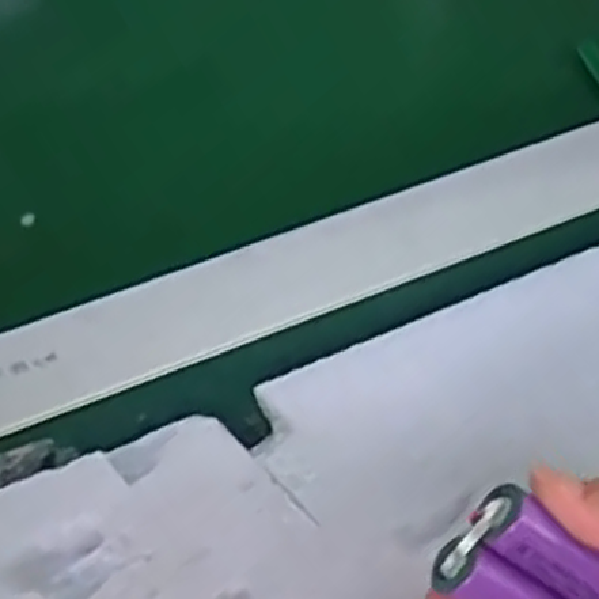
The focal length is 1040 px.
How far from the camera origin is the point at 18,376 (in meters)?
0.397

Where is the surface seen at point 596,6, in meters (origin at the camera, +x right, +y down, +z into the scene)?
(0.196, -0.193, 0.675)

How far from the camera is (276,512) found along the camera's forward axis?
35.1 centimetres

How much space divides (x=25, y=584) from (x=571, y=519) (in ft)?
0.594

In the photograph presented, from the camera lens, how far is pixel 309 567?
34.0cm

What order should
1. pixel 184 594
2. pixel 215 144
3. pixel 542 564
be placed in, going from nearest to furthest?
pixel 542 564
pixel 184 594
pixel 215 144

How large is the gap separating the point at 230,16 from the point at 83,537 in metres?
0.323

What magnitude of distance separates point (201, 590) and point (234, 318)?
0.354 feet

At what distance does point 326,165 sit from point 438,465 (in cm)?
23.7

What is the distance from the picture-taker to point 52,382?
395 mm

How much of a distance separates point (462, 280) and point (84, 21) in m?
0.262

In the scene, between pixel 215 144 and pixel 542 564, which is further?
pixel 215 144

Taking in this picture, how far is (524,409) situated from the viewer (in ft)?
1.212

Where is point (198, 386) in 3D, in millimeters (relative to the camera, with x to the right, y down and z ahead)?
(-36, 32, 387)

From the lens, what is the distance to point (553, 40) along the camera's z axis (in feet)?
2.353

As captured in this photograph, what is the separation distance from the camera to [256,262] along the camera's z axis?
415 mm

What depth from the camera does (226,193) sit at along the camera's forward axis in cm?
55.4

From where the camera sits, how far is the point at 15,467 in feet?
1.234

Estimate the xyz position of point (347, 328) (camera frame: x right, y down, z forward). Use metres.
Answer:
(0.019, 0.011, 0.397)

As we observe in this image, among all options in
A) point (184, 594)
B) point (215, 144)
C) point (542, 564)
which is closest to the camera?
point (542, 564)

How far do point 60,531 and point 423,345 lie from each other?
0.468 feet

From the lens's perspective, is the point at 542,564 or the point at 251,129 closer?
the point at 542,564

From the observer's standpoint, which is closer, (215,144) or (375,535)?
(375,535)
